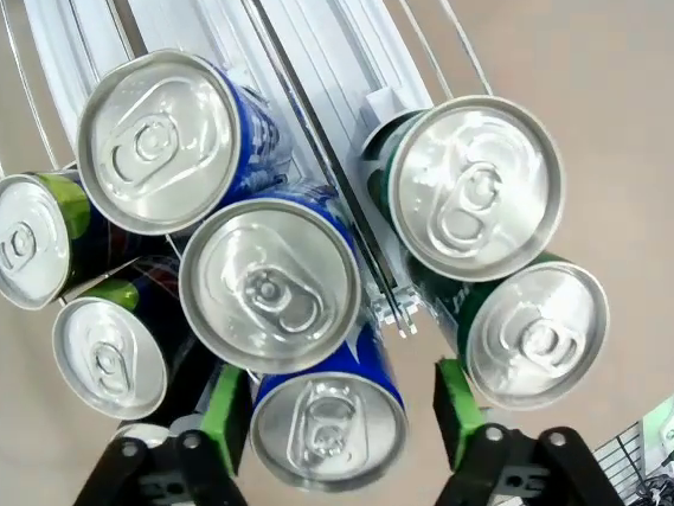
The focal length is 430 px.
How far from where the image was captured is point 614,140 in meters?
0.247

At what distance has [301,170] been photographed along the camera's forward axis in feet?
0.800

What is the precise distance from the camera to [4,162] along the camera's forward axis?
0.241 meters

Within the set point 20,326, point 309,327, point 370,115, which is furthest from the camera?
point 20,326

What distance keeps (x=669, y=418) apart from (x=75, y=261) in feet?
2.297

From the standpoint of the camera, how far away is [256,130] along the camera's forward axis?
0.130 m

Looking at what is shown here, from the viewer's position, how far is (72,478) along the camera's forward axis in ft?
1.012

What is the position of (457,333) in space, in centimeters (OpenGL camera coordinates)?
(3.8, -2.6, -13.1)

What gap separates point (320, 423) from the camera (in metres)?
0.128

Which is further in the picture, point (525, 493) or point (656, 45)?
point (656, 45)

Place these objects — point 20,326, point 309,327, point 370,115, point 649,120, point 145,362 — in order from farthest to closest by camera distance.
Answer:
point 20,326 → point 649,120 → point 370,115 → point 145,362 → point 309,327

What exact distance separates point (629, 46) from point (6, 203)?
0.376 meters

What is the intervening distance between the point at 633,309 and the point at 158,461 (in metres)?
0.336

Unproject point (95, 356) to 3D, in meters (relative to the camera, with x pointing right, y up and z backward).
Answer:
(-0.092, -0.039, -0.141)

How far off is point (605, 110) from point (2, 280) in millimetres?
356

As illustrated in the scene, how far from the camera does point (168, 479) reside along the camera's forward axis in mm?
89

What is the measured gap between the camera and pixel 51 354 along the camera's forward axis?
277 millimetres

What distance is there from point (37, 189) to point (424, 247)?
0.450 feet

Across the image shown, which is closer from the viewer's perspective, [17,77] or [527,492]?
[527,492]

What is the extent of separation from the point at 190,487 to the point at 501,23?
28.1 centimetres

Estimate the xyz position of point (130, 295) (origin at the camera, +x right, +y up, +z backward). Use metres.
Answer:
(-0.077, -0.016, -0.146)

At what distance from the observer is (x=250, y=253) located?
0.117 meters

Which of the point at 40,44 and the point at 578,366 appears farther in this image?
the point at 40,44
